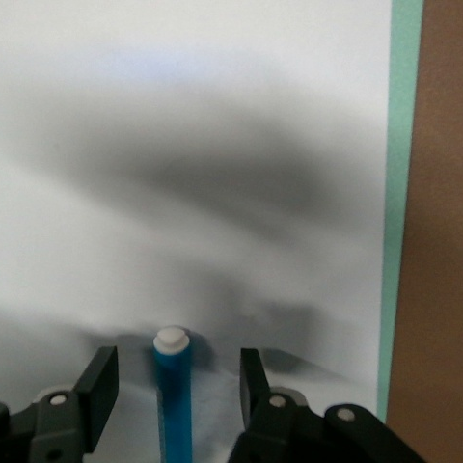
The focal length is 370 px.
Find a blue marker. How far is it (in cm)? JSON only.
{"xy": [172, 342], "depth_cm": 15.6}
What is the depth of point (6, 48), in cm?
13.8
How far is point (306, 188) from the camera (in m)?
0.14
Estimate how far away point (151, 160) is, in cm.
14.5
